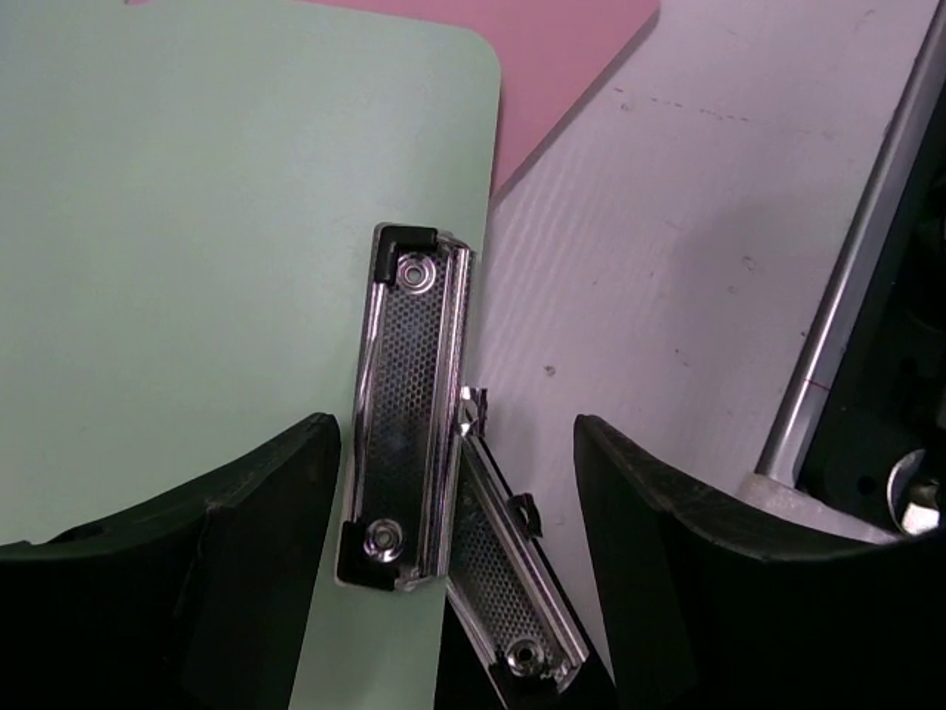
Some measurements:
How far forward, along the gripper's axis, is the pink board at column 553, row 45 from the tips of the jaws? Tell me briefly.

I'd say 10.7 centimeters.

Are my finger tips less than 3.8 centimeters off from the metal clip at column 402, row 469?

yes

Which side would I find the pink board at column 553, row 45 on relative to my fingers, left or right? Tell me briefly.

Right!

